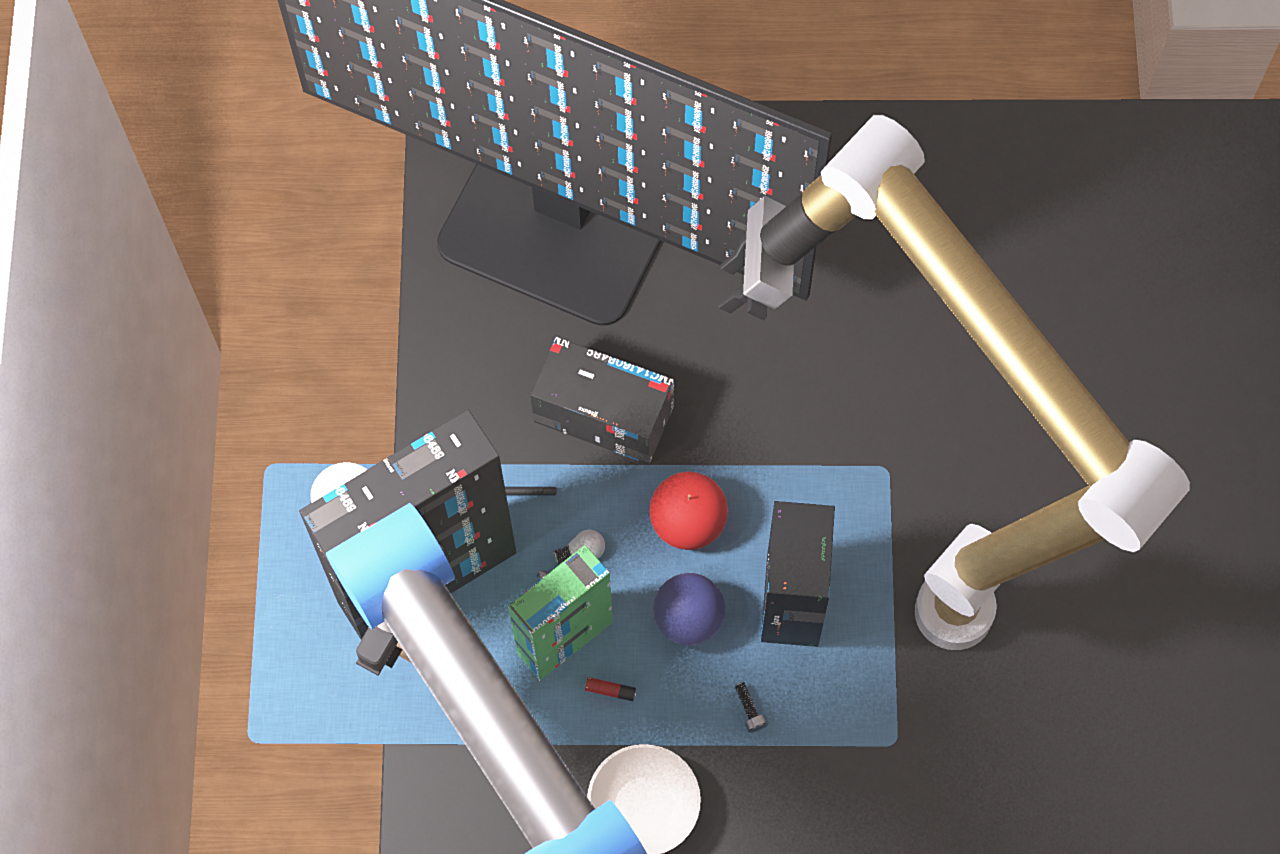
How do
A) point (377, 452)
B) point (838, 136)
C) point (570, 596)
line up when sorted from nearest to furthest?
point (570, 596) < point (838, 136) < point (377, 452)

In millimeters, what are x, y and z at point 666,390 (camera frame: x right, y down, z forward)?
(27, -37, 2540)

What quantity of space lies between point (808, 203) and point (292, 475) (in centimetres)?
71.0

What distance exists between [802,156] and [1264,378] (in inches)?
25.51

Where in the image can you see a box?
(797, 573)

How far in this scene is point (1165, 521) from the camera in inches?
101.15

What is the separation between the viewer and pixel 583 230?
2680mm

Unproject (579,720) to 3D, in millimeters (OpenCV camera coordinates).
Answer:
(-61, 294, 2499)

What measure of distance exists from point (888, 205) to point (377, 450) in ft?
4.753

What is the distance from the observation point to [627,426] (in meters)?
2.527

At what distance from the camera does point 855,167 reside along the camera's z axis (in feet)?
6.884

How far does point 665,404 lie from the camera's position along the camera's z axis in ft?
8.365

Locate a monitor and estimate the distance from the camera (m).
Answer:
(558, 142), 2.480 m

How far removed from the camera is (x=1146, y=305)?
2.655 metres

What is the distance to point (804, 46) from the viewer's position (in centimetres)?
362.6

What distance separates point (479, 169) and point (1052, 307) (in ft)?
2.082

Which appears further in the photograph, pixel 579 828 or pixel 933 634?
pixel 933 634

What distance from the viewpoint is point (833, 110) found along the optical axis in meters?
2.740

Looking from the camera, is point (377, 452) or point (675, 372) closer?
point (675, 372)
